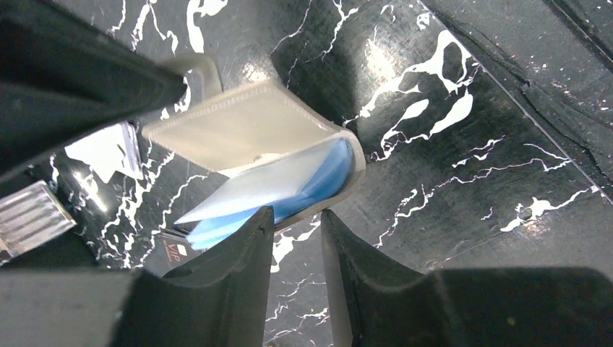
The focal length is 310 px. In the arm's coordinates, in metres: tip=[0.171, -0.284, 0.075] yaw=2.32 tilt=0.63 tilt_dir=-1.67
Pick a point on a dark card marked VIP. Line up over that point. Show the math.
Dark card marked VIP: pixel (173, 249)
Spot straight below the gripper: (295, 213)
Offset right in the picture: about -0.156 m
Offset up in the picture: about -0.109 m
Picture right, in the arm's axes = (cos(yaw), sin(yaw)) = (cos(2.32), sin(2.32)) = (-0.681, 0.732)
Picture up, in the arm's axes = (-sin(yaw), cos(yaw)) = (-0.732, -0.681)
Move = offset right * picture right + offset up * picture up = -0.156 * (-0.681, 0.732) + (-0.109) * (-0.732, -0.681) = (0.186, -0.040) m
Goal = tip + move = (0.171, -0.284) + (0.186, -0.040) = (0.357, -0.324) m
Length of the move = sqrt(0.186^2 + (-0.040)^2) = 0.190 m
Already lined up (within 0.02 m)? 0.190 >= 0.02, so no
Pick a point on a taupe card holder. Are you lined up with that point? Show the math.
Taupe card holder: pixel (246, 123)
Spot straight below the gripper: (295, 213)
Offset right in the picture: about -0.034 m
Offset up in the picture: about 0.037 m
Picture right, in the arm's axes = (cos(yaw), sin(yaw)) = (cos(2.32), sin(2.32)) = (-0.681, 0.732)
Picture up, in the arm's axes = (-sin(yaw), cos(yaw)) = (-0.732, -0.681)
Move = offset right * picture right + offset up * picture up = -0.034 * (-0.681, 0.732) + 0.037 * (-0.732, -0.681) = (-0.004, -0.050) m
Goal = tip + move = (0.171, -0.284) + (-0.004, -0.050) = (0.167, -0.334) m
Length of the move = sqrt((-0.004)^2 + (-0.050)^2) = 0.050 m
Lined up (within 0.02 m)? 0.050 >= 0.02, so no
